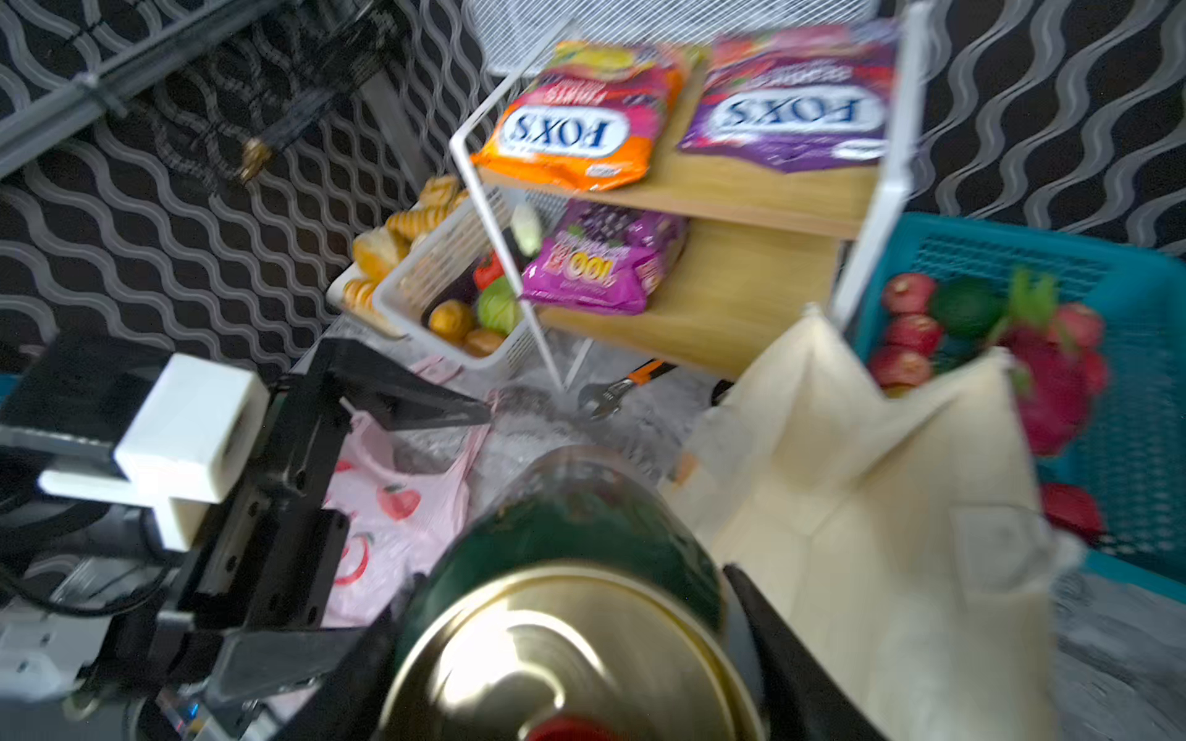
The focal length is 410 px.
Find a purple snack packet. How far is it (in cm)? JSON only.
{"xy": [611, 251], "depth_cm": 40.1}
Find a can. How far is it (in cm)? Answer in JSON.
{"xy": [566, 619], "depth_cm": 6.4}
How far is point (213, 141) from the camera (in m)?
0.595
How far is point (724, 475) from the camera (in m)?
0.243
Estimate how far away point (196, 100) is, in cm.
56.6
